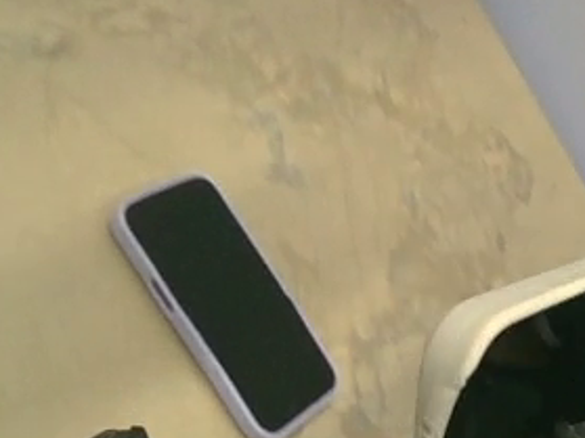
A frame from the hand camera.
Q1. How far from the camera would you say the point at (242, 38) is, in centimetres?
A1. 62.3

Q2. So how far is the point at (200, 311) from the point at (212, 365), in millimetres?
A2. 30

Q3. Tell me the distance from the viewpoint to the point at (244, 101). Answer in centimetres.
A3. 59.6

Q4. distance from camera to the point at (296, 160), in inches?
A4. 23.6

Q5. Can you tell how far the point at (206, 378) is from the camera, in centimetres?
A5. 47.9

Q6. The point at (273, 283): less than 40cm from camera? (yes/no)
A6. no

